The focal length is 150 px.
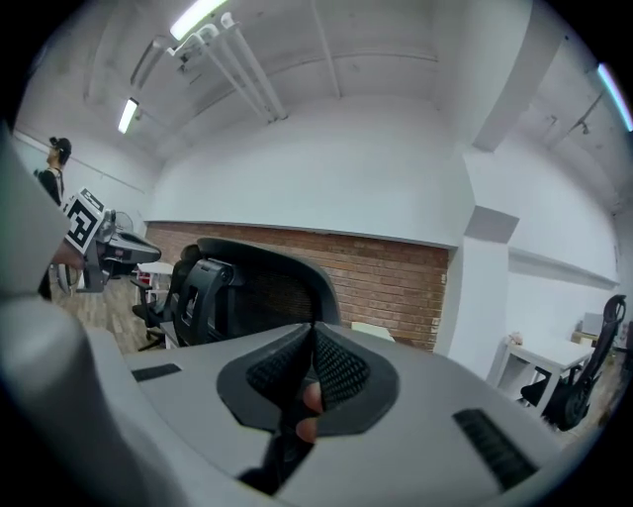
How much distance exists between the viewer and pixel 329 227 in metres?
1.071

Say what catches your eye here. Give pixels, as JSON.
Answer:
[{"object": "backrest", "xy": [251, 281]}]

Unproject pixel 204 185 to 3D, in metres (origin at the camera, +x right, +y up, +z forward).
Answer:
(-1.527, 0.890, 1.658)

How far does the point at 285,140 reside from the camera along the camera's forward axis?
53.87 inches

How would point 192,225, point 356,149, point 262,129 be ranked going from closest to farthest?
point 356,149, point 262,129, point 192,225

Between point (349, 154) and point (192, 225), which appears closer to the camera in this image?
point (349, 154)

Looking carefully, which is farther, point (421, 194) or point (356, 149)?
point (356, 149)

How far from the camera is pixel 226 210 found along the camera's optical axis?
1415mm

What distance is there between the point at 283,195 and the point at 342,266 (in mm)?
777

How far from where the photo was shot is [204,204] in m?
1.569

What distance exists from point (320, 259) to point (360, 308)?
476 mm

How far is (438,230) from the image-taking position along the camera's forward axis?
2.796 ft

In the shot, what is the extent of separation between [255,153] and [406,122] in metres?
1.613

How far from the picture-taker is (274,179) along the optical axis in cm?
129.1

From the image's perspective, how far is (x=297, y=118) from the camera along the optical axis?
4.625 feet

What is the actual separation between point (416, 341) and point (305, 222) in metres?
1.225

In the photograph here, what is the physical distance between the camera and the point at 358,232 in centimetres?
100.9

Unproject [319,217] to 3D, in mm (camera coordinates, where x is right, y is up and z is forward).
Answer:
(23, 254, 1103)
